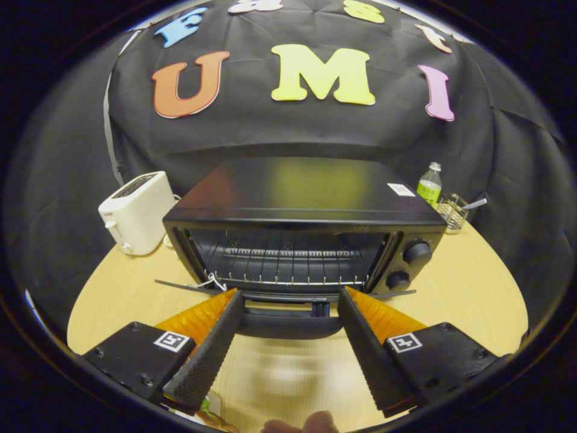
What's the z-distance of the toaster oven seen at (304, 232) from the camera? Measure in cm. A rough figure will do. 18
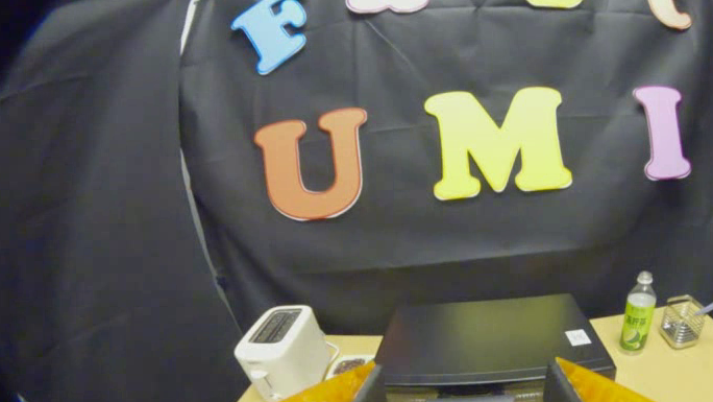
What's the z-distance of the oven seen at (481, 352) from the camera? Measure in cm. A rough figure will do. 38
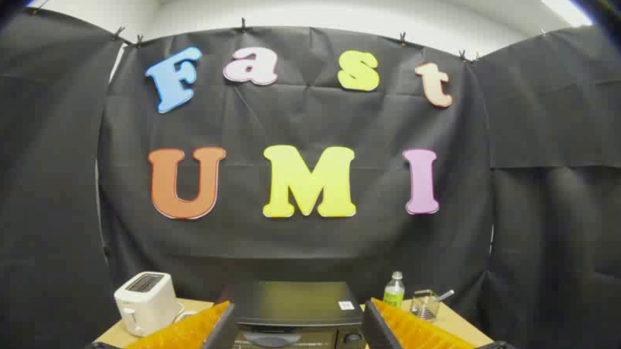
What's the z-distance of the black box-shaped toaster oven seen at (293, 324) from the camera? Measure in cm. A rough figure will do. 39
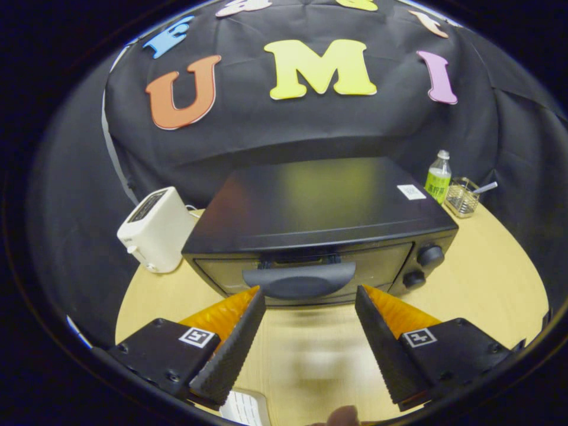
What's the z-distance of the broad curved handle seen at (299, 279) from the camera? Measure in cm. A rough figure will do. 14
